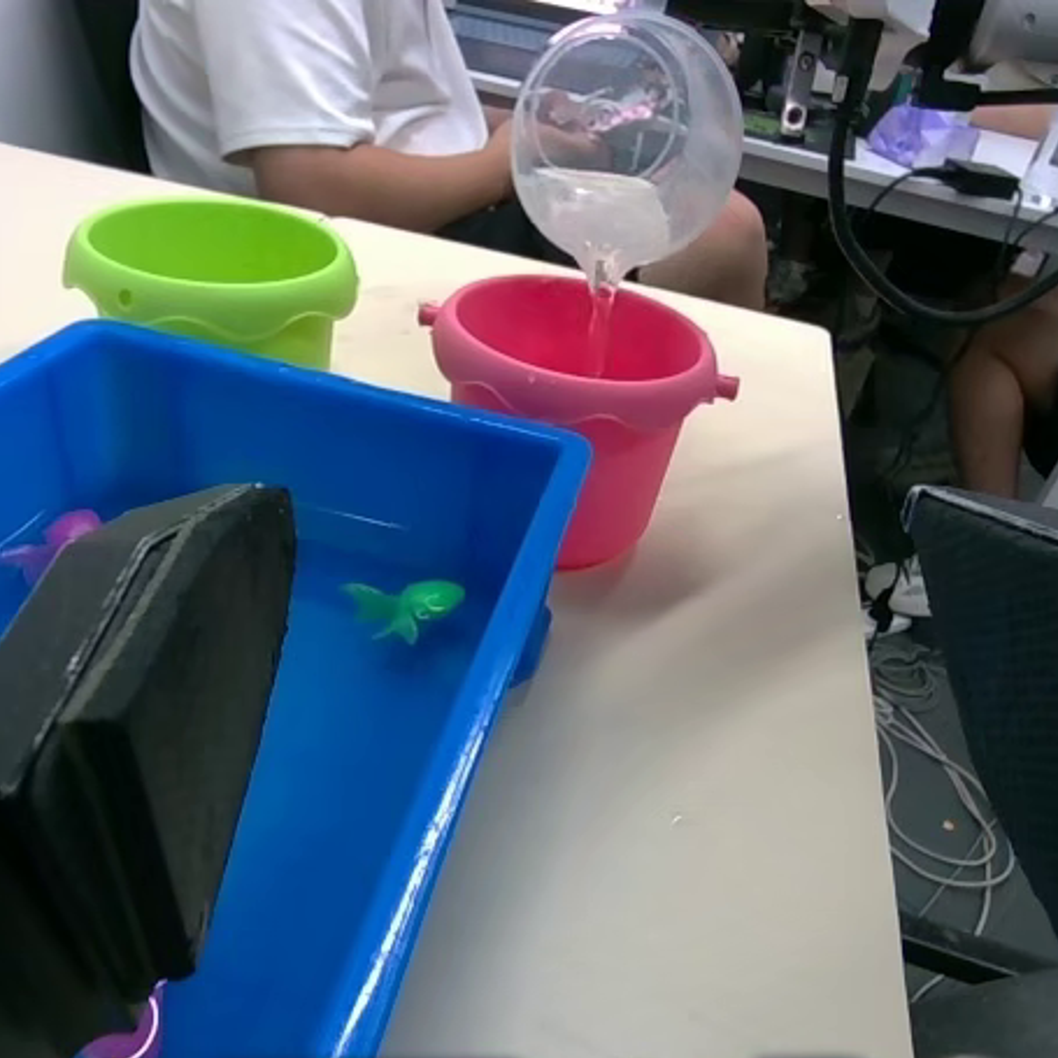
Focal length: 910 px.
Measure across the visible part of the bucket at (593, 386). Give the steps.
Physical size ≈ 11.1 cm
Edge pixels: (522, 274), (659, 491)
Apparent size = √((659 − 522)² + (491 − 274)²) = 257 px
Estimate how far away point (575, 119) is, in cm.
34.1
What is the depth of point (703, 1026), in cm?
22.4
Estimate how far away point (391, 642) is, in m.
0.301
